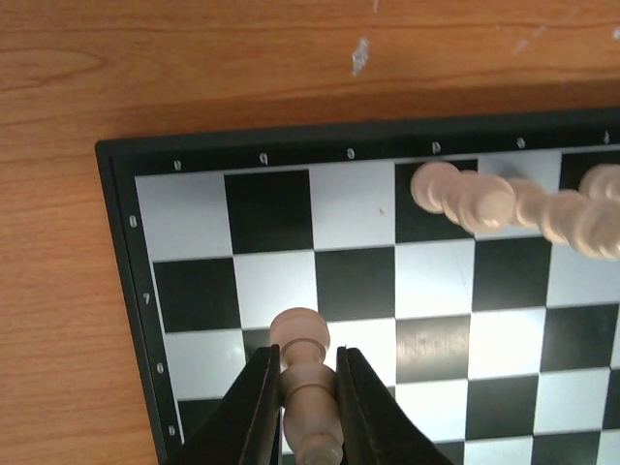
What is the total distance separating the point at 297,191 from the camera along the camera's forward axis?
0.141 metres

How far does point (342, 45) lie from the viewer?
0.145 meters

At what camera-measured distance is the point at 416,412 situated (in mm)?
166

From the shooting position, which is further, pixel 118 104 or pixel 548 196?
pixel 118 104

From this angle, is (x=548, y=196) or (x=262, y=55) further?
(x=262, y=55)

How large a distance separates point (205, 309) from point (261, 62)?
100mm

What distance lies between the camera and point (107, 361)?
0.575 ft

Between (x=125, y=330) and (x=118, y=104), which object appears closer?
(x=118, y=104)

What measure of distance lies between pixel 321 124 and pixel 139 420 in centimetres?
16.4

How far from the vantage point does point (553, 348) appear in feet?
0.524

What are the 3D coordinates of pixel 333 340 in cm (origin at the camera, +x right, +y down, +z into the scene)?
(1.1, 4.4, 15.7)

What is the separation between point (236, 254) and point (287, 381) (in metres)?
0.073

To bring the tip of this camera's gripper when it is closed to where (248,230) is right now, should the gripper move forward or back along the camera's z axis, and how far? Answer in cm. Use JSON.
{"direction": "forward", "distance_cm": 5.0}

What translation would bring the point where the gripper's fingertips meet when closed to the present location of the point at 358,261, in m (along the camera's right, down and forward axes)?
(0.020, -0.024, 0.053)

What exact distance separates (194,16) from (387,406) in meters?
0.146

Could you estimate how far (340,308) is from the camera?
6.04 inches

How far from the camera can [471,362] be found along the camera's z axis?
16.1 cm

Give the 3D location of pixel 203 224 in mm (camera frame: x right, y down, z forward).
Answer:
(-39, -4, 144)

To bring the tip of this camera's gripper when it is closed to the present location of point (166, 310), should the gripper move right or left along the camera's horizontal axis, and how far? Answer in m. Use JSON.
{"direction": "left", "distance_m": 0.057}

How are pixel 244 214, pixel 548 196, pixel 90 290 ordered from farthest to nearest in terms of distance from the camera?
pixel 90 290, pixel 244 214, pixel 548 196

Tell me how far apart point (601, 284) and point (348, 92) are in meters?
0.129

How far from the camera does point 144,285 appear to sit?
14.9cm

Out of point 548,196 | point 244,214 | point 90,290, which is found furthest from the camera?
point 90,290

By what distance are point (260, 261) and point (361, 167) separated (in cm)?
5.3

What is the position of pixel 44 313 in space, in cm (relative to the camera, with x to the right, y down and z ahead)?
(-11.8, 3.5, 16.9)

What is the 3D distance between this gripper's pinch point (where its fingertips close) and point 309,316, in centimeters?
1.5

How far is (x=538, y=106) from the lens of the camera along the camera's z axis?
0.152 m
